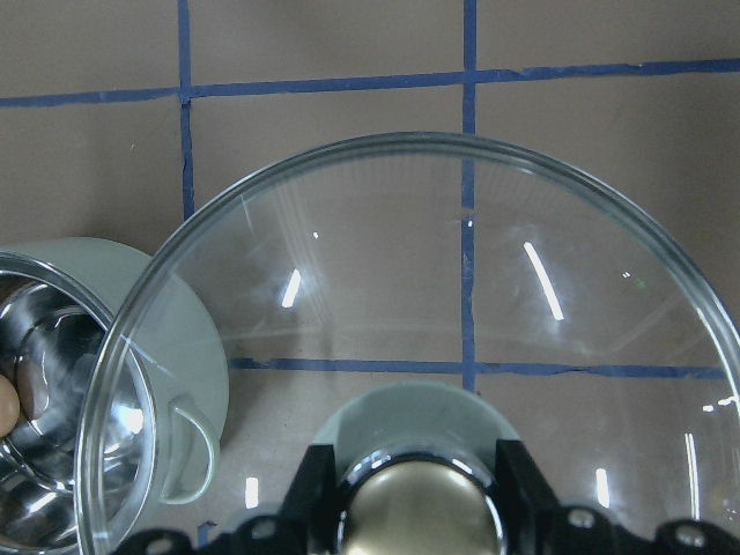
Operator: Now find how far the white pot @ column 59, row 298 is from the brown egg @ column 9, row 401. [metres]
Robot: I'd say 0.096 meters.
